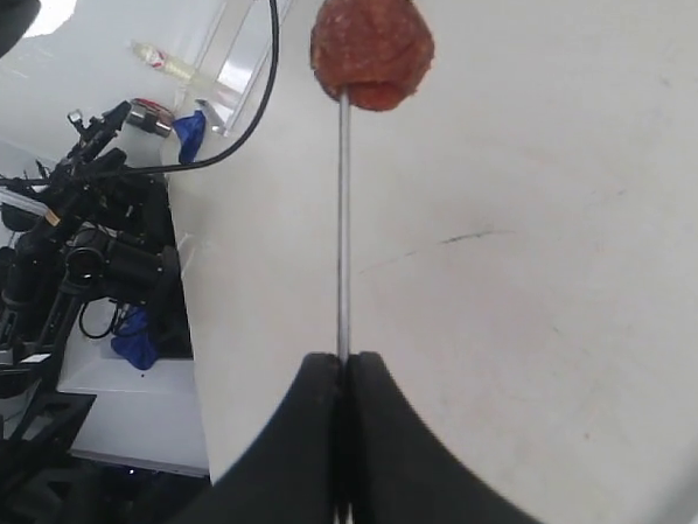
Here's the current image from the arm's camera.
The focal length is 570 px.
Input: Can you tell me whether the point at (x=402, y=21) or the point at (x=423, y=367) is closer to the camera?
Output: The point at (x=402, y=21).
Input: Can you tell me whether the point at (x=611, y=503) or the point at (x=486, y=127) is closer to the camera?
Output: The point at (x=611, y=503).
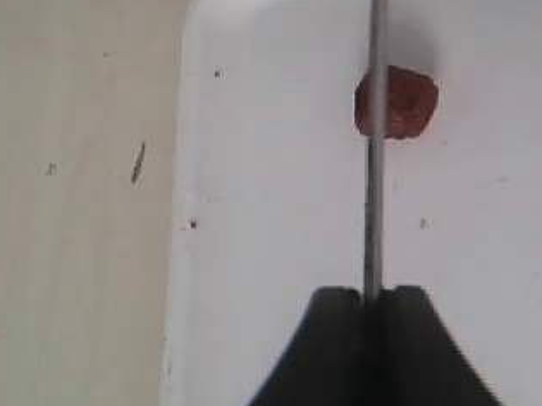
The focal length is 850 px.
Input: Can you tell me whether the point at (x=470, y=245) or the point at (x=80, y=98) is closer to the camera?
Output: The point at (x=470, y=245).
